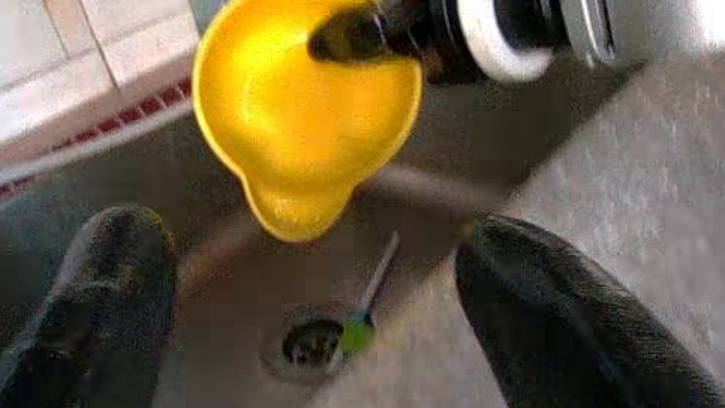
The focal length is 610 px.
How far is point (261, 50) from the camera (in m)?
0.311
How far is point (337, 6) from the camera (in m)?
0.295
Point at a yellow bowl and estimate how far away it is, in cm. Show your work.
Position in the image: (303, 126)
Opposite edges: (222, 9), (389, 158)
Size in pixels = √((389 − 222)² + (158 − 9)²) = 224 px
Actual size ≈ 10.9 cm
Distance from the camera = focal length × actual size ÷ size in pixels = 610 × 10.9 ÷ 224 = 29.7 cm
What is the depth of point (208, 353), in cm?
45.3
